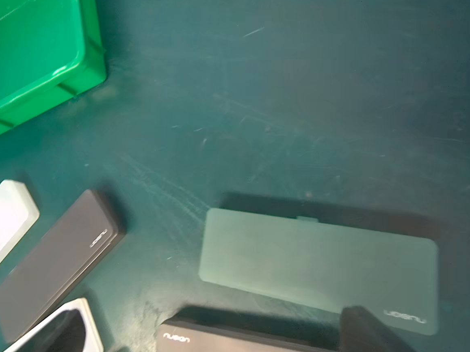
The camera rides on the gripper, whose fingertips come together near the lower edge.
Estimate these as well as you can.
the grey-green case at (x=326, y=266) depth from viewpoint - 0.241 m.
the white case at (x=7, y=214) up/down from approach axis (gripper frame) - 0.127 m down.
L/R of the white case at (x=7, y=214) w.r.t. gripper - Left.
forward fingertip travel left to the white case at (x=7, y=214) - 0.255 m.
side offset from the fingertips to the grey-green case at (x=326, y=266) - 0.106 m right.
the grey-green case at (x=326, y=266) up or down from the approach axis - Down.
